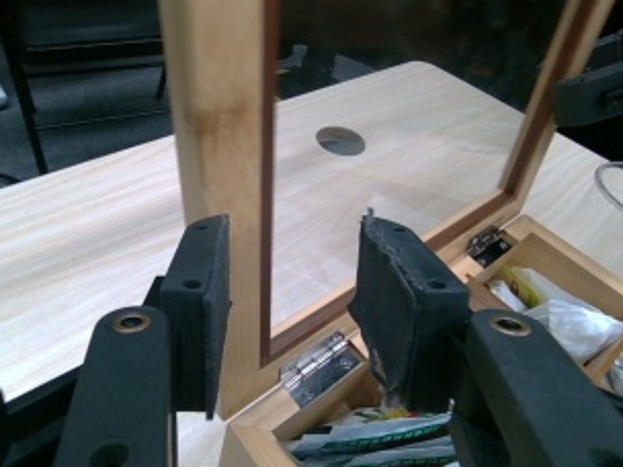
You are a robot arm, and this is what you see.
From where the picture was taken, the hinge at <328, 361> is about 19 centimeters away.
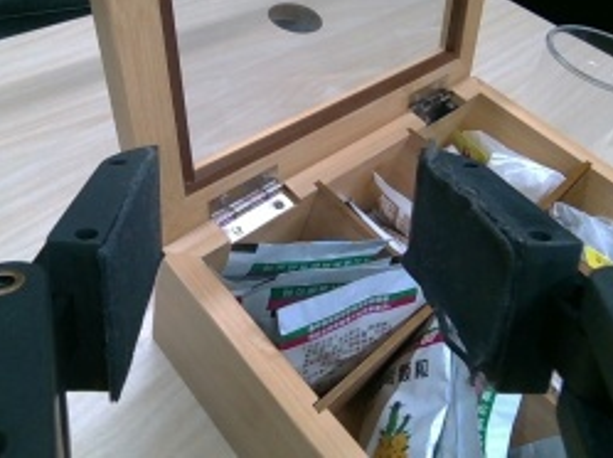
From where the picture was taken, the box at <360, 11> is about 25 centimeters away.
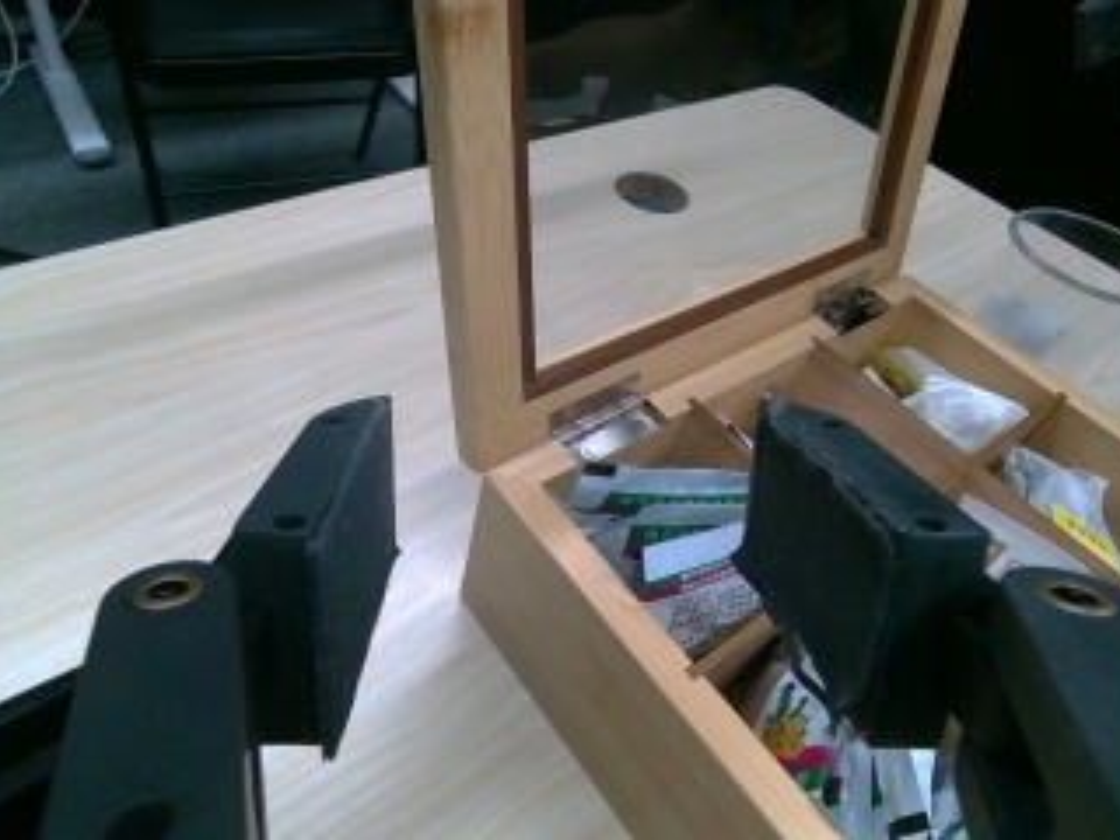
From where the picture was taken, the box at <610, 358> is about 25 centimeters away.
